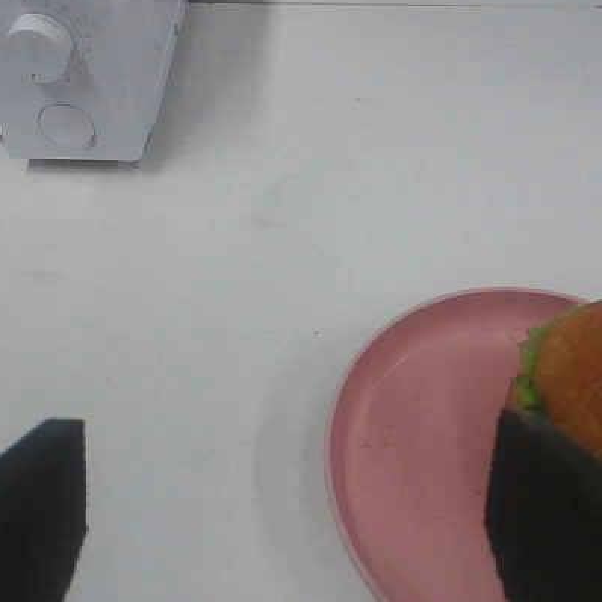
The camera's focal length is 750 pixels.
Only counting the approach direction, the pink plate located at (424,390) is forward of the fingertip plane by 25 cm.
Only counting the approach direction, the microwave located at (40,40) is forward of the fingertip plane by 36 cm.
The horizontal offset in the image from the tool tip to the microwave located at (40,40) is 13 cm to the left.
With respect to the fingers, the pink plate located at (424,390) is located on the right.
